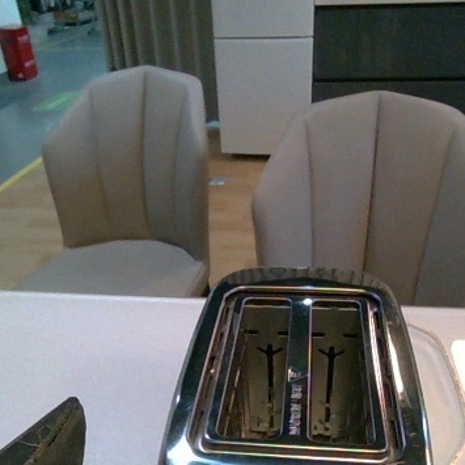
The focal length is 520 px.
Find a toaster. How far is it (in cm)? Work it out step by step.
Pixel: (297, 443)
Edges: (164, 440), (428, 440)
Size in the image = 428 - 164 = 264 px
Actual size ≈ 14.8 cm
Distance from the camera = focal length · actual size / size in the image = 520 · 14.8 / 264 = 29.2 cm
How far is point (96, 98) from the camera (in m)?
1.384
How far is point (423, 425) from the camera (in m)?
0.300
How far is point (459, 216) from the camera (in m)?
1.017
